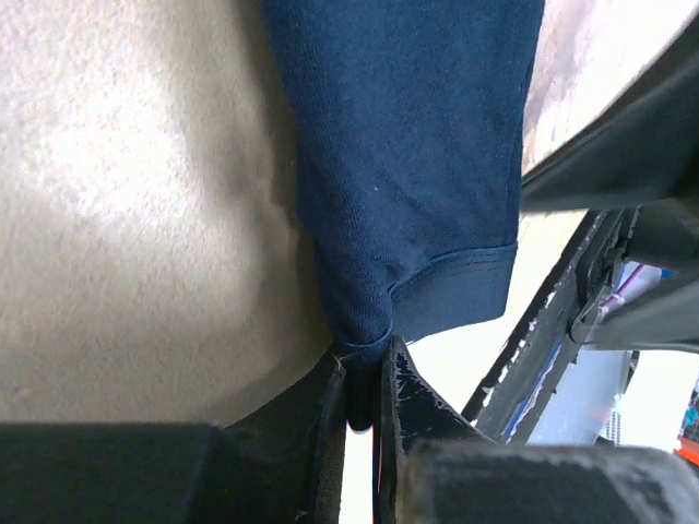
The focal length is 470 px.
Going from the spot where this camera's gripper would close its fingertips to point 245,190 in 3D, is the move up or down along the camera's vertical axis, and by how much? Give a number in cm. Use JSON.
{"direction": "up", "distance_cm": 4.3}

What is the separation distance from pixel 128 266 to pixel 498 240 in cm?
11.3

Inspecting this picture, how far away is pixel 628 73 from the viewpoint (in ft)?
1.037

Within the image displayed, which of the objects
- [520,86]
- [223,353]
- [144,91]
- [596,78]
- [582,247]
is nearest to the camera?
[144,91]

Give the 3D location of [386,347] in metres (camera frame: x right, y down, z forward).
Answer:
(0.010, 0.024, 0.130)

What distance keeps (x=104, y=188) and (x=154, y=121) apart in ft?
0.050

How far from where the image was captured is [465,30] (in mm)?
117

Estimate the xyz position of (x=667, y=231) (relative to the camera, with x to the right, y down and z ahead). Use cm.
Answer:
(26.1, -2.5, 35.7)

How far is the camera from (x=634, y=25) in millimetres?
292

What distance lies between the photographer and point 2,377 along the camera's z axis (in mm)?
85

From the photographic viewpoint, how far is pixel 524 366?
304 mm

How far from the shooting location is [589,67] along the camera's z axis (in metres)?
0.251

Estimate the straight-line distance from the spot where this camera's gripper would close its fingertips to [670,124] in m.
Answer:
0.131

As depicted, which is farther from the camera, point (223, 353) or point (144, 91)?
point (223, 353)

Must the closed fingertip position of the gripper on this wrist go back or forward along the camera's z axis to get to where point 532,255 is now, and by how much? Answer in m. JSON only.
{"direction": "forward", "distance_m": 0.121}

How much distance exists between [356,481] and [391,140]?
5.39 inches

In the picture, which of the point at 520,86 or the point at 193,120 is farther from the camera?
the point at 520,86

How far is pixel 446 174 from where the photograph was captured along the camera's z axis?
0.132 m

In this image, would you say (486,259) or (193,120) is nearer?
(193,120)

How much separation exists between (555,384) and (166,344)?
1.148 ft

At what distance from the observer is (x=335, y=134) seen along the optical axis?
0.102 m

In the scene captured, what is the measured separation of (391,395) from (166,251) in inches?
2.14

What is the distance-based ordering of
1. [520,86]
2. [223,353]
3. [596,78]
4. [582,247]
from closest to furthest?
[223,353], [520,86], [596,78], [582,247]

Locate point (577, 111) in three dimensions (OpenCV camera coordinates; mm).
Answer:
(131, -87, 258)

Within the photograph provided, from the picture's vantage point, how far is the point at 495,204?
0.150 meters

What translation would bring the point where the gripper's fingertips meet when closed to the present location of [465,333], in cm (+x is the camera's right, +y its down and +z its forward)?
(5.0, 0.9, 7.8)

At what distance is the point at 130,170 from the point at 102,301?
0.025 metres
